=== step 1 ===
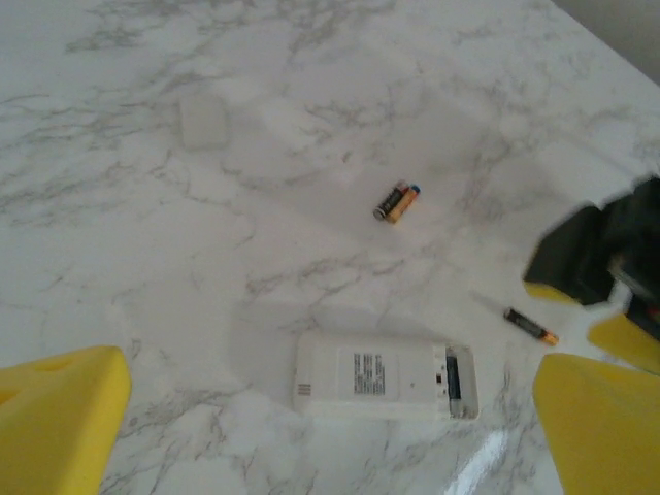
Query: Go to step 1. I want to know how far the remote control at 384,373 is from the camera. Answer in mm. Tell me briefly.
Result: I'd estimate 266 mm.
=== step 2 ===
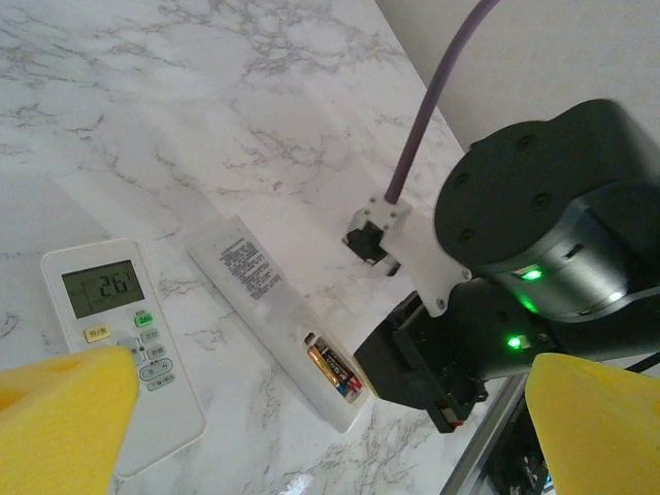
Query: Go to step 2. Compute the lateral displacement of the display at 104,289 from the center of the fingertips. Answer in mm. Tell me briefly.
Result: Maybe 134 mm left.
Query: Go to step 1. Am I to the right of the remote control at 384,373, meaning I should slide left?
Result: Nope.
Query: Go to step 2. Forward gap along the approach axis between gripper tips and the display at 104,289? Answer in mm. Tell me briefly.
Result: That'd be 120 mm.
